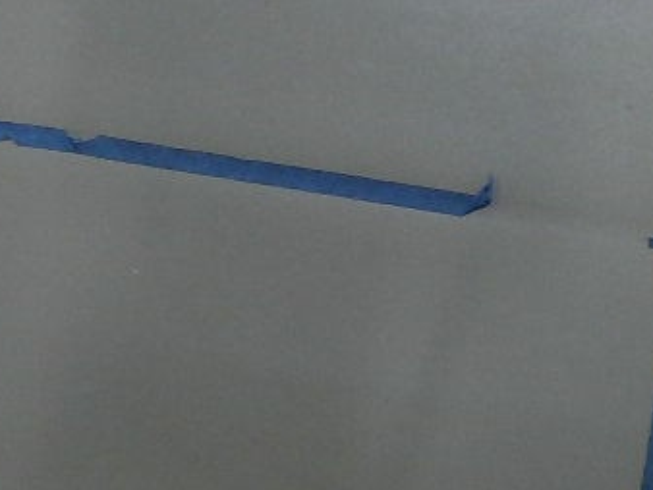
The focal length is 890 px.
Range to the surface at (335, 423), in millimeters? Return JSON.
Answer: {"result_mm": 374}
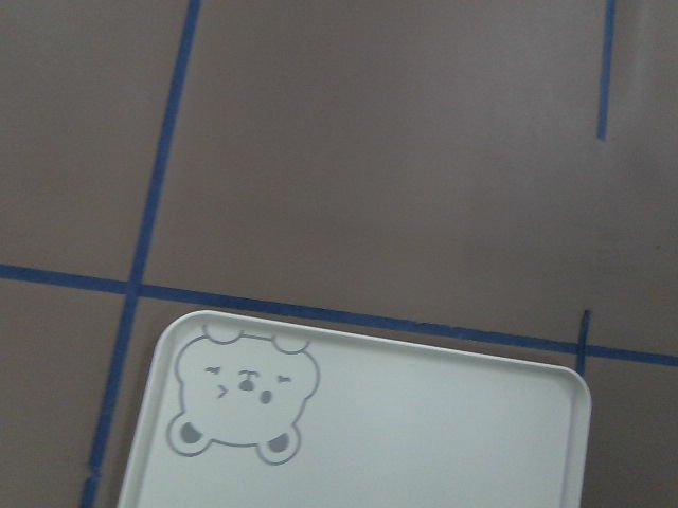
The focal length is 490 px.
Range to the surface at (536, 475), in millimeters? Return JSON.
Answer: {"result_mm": 441}
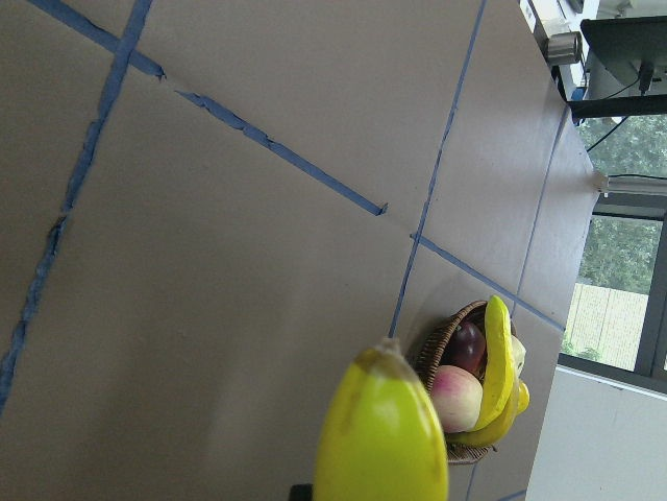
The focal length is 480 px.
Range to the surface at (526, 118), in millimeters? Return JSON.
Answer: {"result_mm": 816}
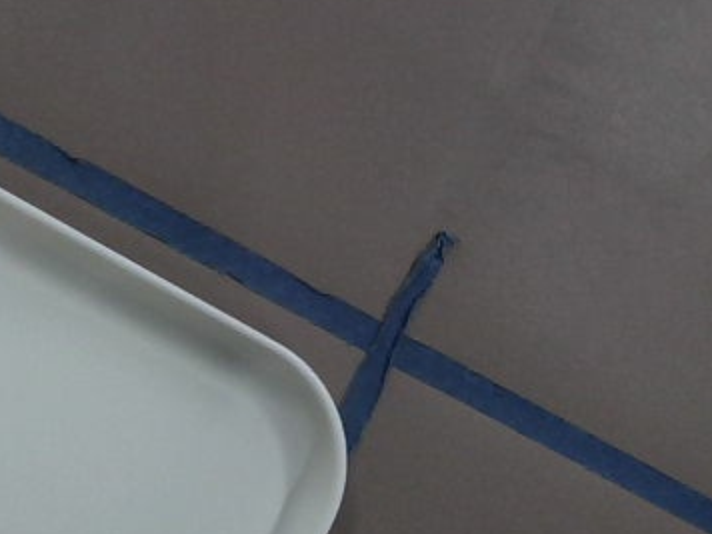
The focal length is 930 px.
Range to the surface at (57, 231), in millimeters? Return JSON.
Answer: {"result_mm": 232}
